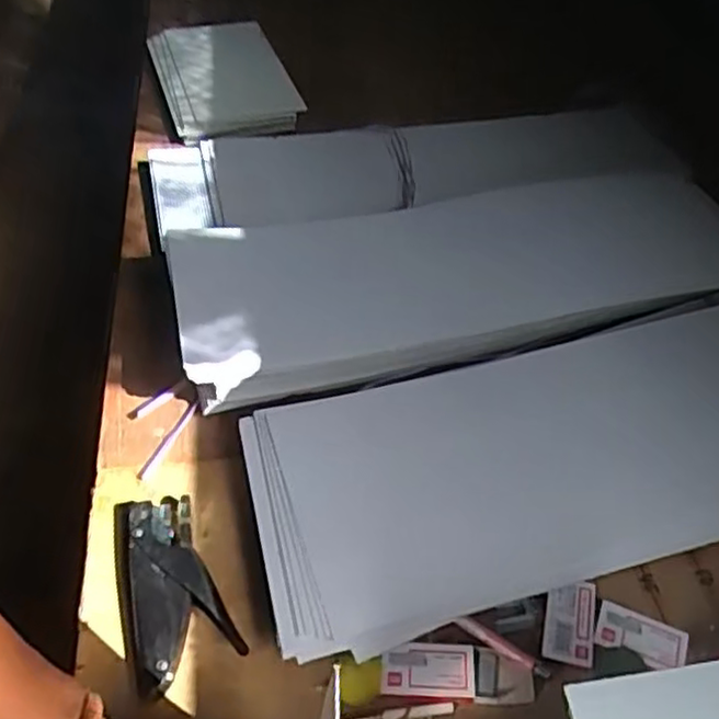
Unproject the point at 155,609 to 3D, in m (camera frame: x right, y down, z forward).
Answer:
(-0.154, 0.190, 0.579)

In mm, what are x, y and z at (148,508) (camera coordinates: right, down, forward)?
(-177, 125, 641)

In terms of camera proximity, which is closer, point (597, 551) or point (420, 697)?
point (420, 697)

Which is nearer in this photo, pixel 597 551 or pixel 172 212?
pixel 597 551

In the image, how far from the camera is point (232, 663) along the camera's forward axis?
0.574m

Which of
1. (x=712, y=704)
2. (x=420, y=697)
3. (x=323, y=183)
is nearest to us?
(x=712, y=704)

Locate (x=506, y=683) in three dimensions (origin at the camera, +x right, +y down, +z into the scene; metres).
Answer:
(0.112, 0.245, 0.560)

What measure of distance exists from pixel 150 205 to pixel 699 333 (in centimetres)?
69.6

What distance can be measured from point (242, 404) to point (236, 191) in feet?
1.635

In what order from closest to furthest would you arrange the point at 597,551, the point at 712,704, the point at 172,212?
the point at 712,704 < the point at 597,551 < the point at 172,212

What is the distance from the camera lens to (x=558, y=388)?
0.700 meters

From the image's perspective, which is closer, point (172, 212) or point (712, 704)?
point (712, 704)

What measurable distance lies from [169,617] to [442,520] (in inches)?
9.09

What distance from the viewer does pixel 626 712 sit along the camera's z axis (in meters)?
0.360

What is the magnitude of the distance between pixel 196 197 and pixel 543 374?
20.63 inches

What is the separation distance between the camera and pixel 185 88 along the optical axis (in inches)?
47.55

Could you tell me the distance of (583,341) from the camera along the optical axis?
0.731 metres

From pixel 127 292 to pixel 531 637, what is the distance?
61.6 centimetres

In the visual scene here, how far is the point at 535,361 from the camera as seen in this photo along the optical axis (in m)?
0.722

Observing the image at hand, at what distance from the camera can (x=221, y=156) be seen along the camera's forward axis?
3.658ft

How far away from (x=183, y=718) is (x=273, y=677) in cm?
6.7

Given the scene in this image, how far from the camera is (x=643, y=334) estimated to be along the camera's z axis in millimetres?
730

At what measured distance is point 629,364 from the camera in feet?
2.302
